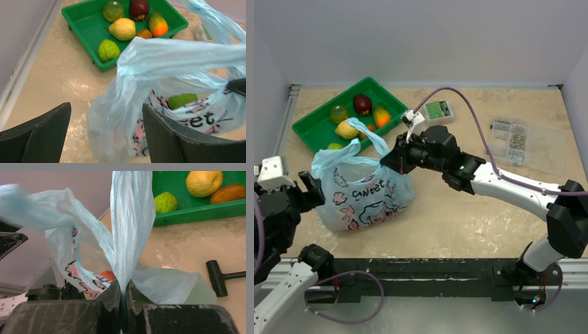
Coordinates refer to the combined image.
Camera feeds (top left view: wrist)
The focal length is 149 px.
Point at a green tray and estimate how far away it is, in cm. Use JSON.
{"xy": [86, 25], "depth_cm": 51.8}
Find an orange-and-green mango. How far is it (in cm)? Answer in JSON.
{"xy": [157, 24], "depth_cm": 50.5}
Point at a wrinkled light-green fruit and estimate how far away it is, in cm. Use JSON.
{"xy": [108, 50], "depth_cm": 41.6}
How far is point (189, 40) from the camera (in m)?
0.57
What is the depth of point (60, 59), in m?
0.45
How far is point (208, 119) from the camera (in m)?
0.25
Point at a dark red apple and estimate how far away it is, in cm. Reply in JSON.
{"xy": [138, 7], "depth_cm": 51.5}
